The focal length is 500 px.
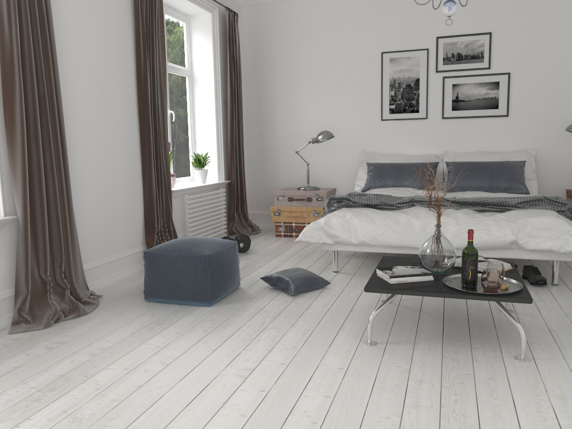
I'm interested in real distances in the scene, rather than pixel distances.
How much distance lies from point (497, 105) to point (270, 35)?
2.91 metres

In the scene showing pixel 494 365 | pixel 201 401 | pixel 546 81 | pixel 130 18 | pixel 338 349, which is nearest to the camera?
pixel 201 401

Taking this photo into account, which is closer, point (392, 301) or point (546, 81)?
point (392, 301)

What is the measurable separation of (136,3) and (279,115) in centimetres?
261

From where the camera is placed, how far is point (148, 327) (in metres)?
3.01

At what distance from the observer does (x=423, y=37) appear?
5.80 metres

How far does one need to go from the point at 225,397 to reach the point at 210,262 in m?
1.32

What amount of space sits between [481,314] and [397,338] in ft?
2.32

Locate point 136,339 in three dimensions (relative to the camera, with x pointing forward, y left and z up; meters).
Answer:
(2.82, 0.85, -0.71)

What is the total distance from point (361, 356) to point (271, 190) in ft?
14.1

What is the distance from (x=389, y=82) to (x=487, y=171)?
1.63 metres

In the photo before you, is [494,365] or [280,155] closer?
[494,365]

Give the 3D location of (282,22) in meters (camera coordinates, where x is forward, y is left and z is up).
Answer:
(6.29, 0.04, 2.44)

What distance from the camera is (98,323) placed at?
3085 mm

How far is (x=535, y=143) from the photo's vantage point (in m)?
5.58

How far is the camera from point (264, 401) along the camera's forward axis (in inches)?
82.5

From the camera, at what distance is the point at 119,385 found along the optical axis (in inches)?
89.1

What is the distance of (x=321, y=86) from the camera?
6.25 m

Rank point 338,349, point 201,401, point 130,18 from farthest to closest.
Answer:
point 130,18, point 338,349, point 201,401

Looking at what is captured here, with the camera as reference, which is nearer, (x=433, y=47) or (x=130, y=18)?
(x=130, y=18)

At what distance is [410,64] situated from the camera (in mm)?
5878

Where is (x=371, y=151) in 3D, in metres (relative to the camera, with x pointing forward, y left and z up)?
(6.16, -1.07, 0.79)

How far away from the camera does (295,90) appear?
6361mm
